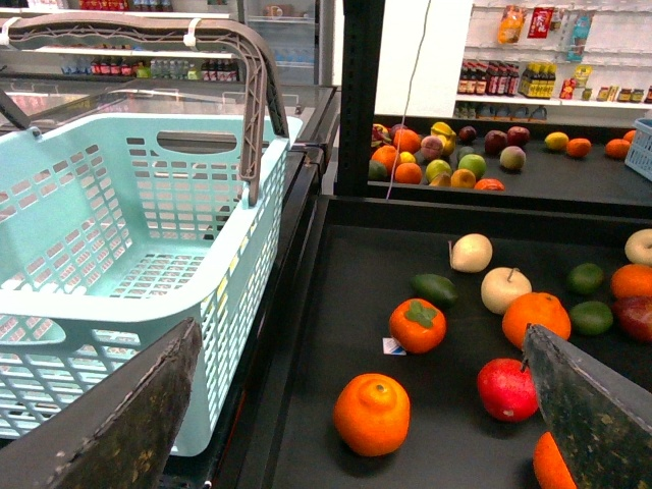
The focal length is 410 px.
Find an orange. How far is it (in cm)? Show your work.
Pixel: (372, 414)
Edges: (372, 373), (372, 456)
Size in pixels = 456 - 373 = 83 px
Real size: about 9.2 cm
Distance from the camera = focal length * real size / size in pixels = 410 * 9.2 / 83 = 45.4 cm
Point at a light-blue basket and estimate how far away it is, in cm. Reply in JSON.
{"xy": [122, 234], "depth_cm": 54.9}
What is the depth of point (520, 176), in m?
1.297
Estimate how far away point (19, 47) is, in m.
0.301
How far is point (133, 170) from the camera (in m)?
0.535
